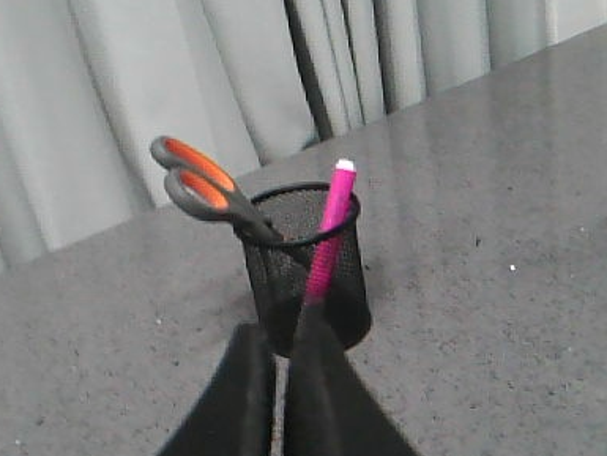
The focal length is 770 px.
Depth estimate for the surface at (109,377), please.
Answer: Close to 566 mm.
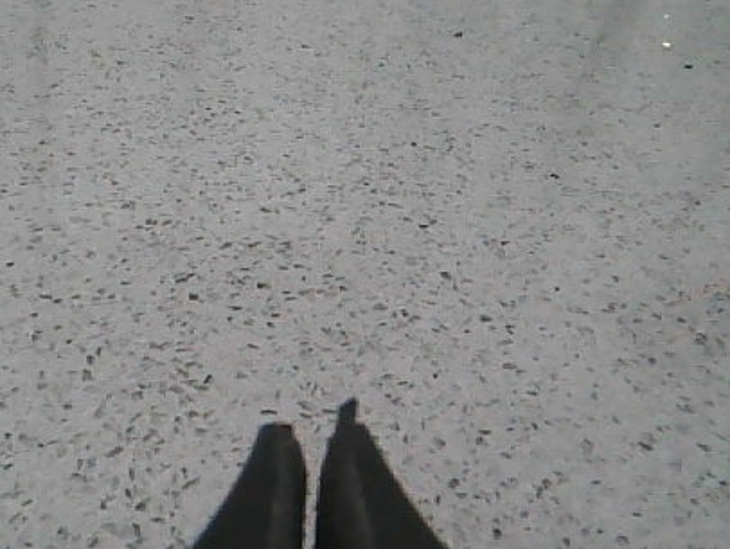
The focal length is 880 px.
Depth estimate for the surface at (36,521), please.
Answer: Close to 160 mm.
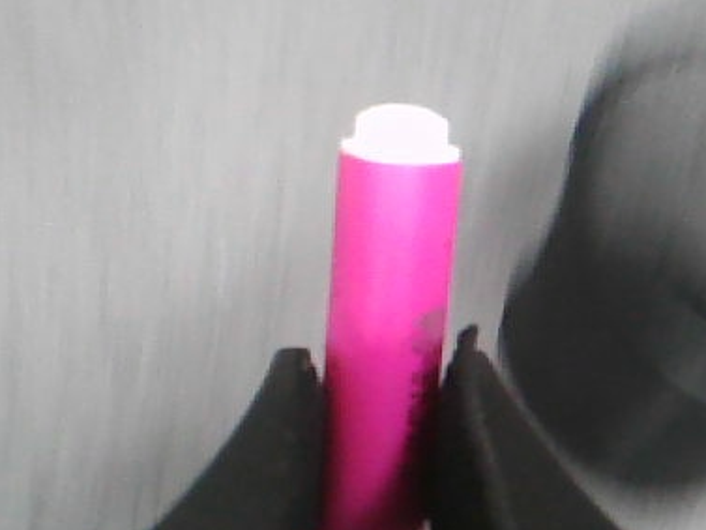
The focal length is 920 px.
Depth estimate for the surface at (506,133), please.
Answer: Close to 310 mm.
